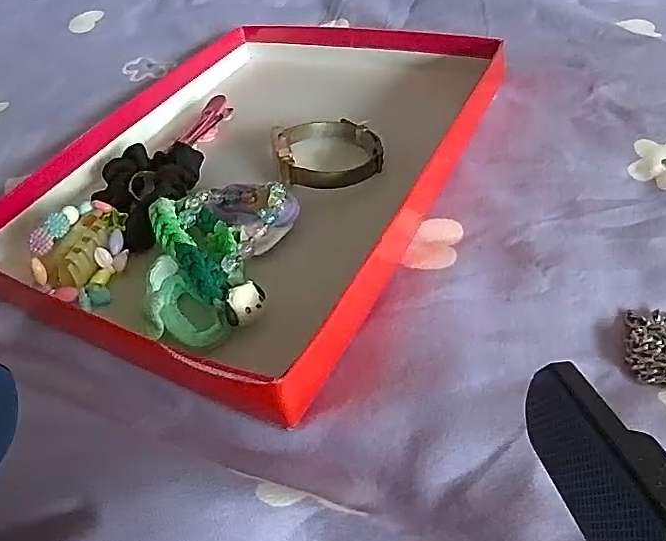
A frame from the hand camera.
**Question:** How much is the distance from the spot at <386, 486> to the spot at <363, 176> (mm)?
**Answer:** approximately 172 mm

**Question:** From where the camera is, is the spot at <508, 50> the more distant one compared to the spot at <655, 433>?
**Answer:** yes

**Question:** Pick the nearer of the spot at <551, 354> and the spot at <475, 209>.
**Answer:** the spot at <551, 354>

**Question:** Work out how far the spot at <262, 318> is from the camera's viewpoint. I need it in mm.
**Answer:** approximately 251 mm

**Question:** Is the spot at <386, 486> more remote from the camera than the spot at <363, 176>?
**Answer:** no

